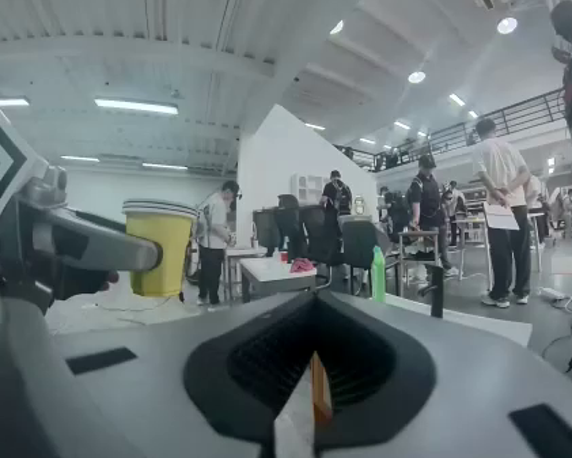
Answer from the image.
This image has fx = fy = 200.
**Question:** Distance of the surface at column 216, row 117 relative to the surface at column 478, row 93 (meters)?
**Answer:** 6.5

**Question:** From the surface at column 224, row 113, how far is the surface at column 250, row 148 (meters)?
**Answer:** 0.7

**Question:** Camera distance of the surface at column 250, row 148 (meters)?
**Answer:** 3.4

